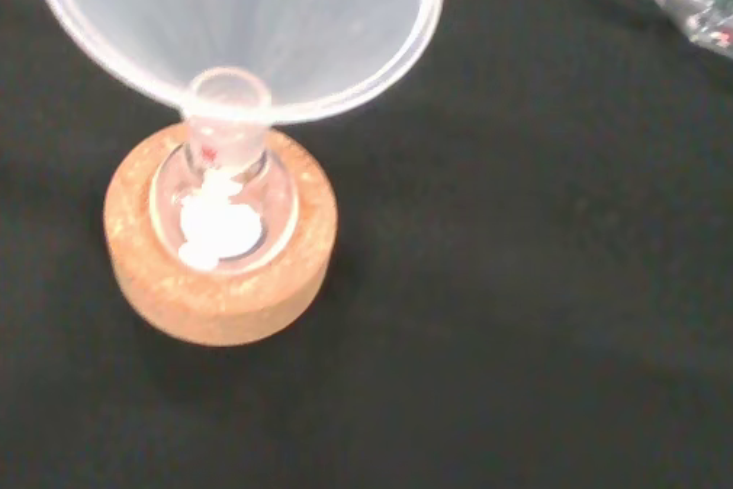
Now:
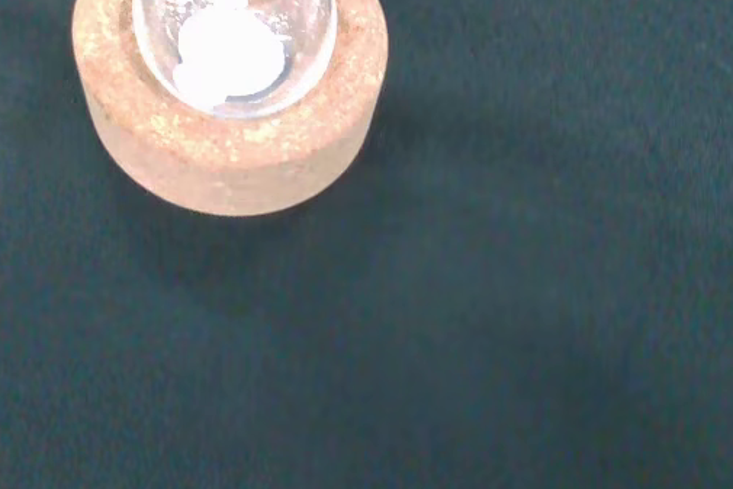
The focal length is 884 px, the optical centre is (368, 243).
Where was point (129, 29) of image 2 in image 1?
[146, 214]
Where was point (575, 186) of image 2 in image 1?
[483, 314]
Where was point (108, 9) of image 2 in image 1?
[130, 200]
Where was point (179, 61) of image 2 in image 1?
[184, 241]
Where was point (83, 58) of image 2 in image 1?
[113, 237]
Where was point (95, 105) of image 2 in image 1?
[121, 271]
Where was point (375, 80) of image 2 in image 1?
[326, 245]
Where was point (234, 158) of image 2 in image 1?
[223, 308]
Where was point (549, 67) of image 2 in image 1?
[462, 221]
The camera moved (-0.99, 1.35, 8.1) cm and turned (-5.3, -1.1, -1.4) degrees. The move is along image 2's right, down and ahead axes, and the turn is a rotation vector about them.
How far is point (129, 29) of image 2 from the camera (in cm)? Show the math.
Match in image 1: (146, 214)
Lens distortion: small
Without the rotation = (146, 214) rotated by (5.3, 1.1, 1.4) degrees = (164, 127)
Parallax in y = 127 − 29 = 98 px
Pixels from centre = 127 − 243 = -116 px
Depth = (focal length × move down − pixels from centre × move ahead) ÷ parallax = (884 × 1.35 − (-116) × 8.1) ÷ 98 = (1193.4 − (-939.6)) ÷ 98 = 2133 ÷ 98 = 21.8 cm
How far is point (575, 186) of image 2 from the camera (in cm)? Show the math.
Match in image 1: (483, 314)
Lens distortion: small
Without the rotation = (483, 314) rotated by (5.3, 1.1, 1.4) degrees = (499, 235)
Parallax in x = 499 − 575 = -76 px
Pixels from centre = 499 − 368 = 131 px
Depth = (focal length × move right − pixels from centre × move ahead) ÷ parallax = (884 × (-0.99) − 131 × 8.1) ÷ (-76) = (-875.16 − 1061.1) ÷ (-76) = -1936.26 ÷ (-76) = 25.5 cm
